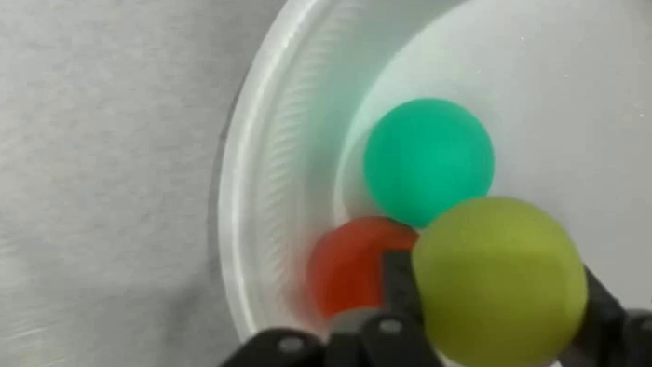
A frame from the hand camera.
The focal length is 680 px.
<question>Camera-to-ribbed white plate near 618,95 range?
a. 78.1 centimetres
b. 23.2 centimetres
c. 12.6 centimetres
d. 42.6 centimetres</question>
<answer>b</answer>
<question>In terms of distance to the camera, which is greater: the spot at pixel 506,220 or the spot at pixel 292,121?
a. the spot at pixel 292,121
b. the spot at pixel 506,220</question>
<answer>a</answer>
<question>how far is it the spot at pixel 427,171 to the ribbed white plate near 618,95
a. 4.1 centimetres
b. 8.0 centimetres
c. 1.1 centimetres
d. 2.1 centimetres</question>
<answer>b</answer>
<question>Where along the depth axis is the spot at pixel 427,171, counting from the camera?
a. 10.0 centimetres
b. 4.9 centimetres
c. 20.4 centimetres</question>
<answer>c</answer>
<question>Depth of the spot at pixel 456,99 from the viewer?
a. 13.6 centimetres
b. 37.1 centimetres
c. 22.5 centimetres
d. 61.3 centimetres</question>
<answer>c</answer>
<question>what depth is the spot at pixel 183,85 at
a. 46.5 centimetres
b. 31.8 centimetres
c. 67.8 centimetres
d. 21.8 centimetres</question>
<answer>d</answer>
